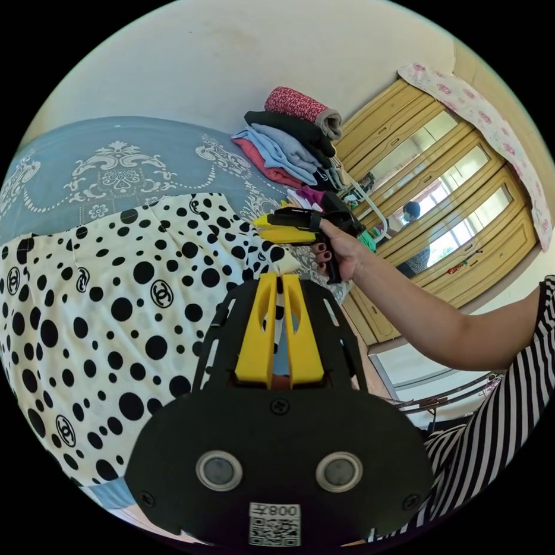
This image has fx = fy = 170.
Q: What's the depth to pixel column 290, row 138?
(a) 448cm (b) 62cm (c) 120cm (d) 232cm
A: b
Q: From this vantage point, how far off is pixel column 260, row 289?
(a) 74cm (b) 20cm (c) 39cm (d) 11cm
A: d
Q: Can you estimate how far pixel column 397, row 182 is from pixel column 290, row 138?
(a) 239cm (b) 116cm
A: b
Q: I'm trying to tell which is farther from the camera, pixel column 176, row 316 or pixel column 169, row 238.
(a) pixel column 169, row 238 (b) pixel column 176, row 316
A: a
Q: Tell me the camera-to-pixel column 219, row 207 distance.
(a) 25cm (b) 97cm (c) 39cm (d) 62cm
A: c
